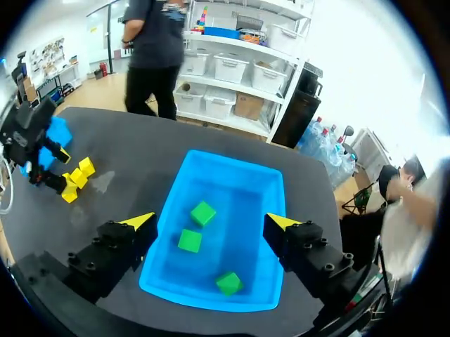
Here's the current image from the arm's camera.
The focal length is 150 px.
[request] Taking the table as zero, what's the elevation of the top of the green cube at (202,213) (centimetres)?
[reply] 2.7 centimeters.
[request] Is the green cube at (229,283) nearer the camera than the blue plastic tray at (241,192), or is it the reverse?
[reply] The green cube.
